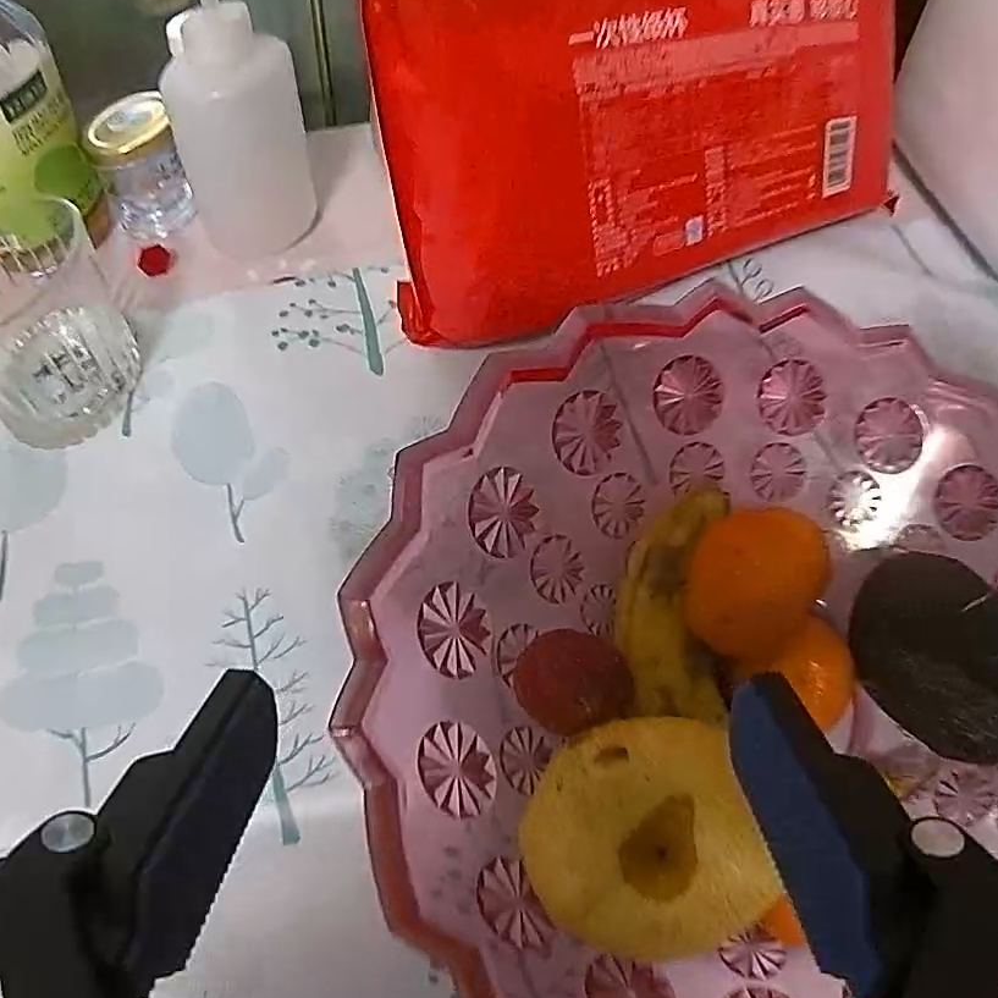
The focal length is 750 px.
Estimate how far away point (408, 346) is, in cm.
33.1
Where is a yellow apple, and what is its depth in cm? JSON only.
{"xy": [646, 841], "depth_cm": 16.6}
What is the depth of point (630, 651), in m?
0.234
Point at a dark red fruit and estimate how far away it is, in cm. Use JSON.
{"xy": [571, 682], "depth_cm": 21.9}
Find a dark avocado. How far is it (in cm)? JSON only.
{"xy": [938, 652], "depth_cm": 20.7}
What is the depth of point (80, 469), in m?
0.297
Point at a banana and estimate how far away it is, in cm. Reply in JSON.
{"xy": [656, 626], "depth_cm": 23.4}
